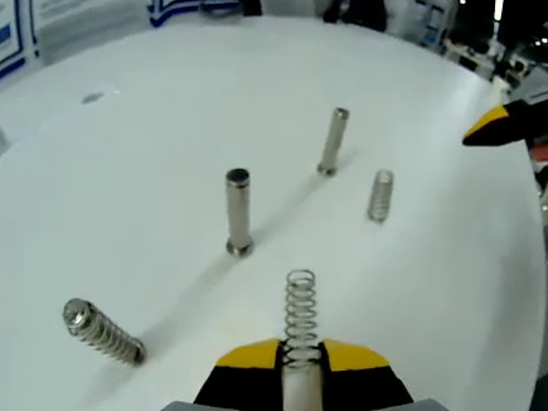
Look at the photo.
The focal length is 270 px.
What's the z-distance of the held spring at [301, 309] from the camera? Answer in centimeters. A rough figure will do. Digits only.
14
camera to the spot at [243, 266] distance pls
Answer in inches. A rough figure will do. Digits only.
6
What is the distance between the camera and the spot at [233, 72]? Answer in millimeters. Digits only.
388
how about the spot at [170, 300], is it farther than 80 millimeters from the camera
yes
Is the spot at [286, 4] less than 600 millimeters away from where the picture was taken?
no
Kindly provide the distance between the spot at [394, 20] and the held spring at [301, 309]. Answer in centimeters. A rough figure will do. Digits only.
247
